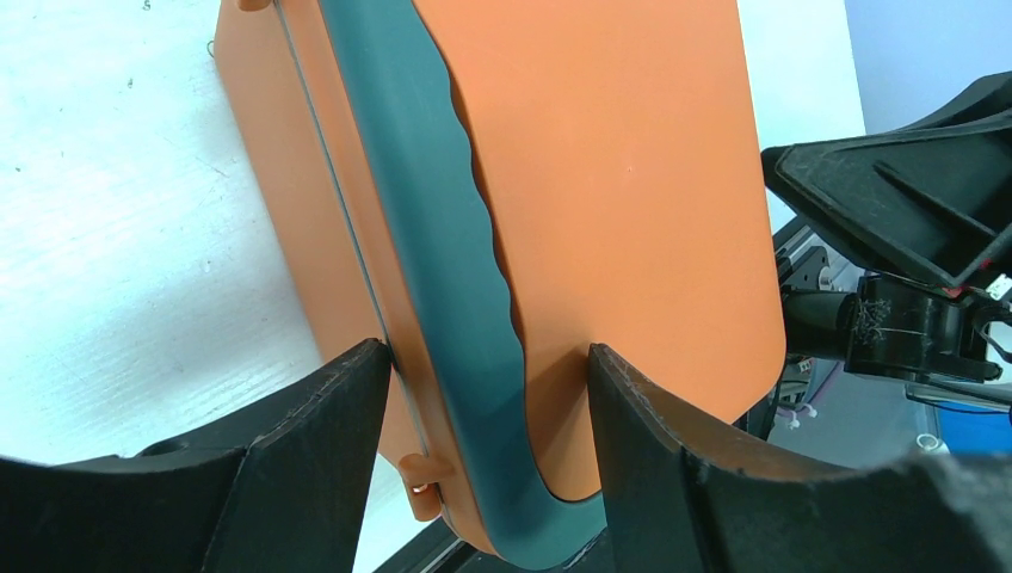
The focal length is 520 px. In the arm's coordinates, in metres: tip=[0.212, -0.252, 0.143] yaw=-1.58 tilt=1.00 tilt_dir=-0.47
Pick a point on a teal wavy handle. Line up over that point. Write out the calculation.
Teal wavy handle: at (458, 297)
Where the gripper would land: (485, 351)
Error right in the image: about -0.018 m
Error up in the image: about 0.017 m
Image right, in the arm's axes = (cos(yaw), sin(yaw)) = (cos(-1.58), sin(-1.58)) = (-0.009, -1.000)
Image up, in the arm's axes = (-sin(yaw), cos(yaw)) = (1.000, -0.009)
Move = error right * image right + error up * image up = -0.018 * (-0.009, -1.000) + 0.017 * (1.000, -0.009) = (0.017, 0.018) m
New position = tip + move = (0.212, -0.252) + (0.017, 0.018) = (0.229, -0.234) m
Distance to move = sqrt(0.017^2 + 0.018^2) = 0.025 m
Lined up before moving (within 0.02 m)? 0.025 >= 0.02, so no
